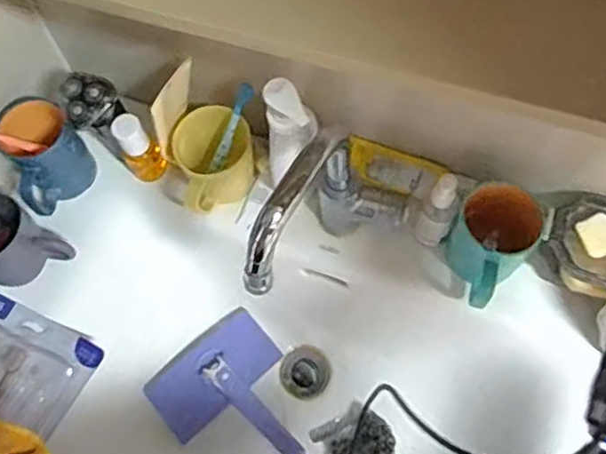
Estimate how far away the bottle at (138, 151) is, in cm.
77.5
